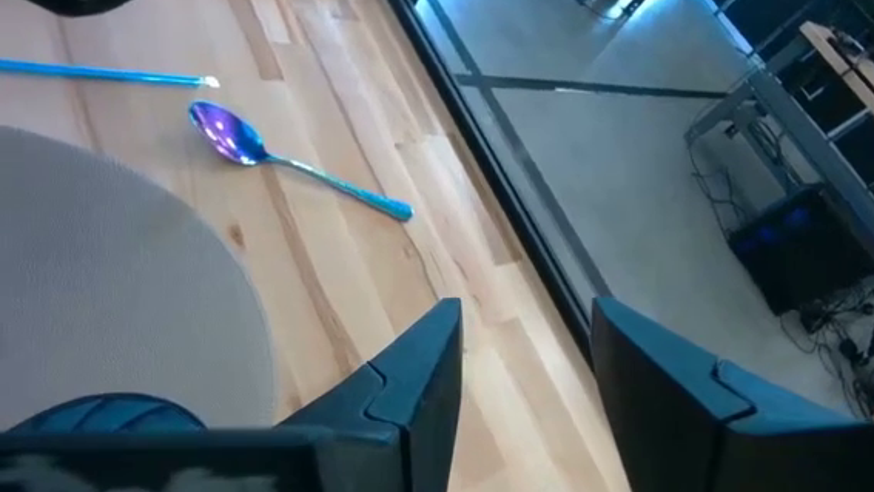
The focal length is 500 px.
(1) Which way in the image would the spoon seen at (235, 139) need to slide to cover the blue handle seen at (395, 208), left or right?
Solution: right
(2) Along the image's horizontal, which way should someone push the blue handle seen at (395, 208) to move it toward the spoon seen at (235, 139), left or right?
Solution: left
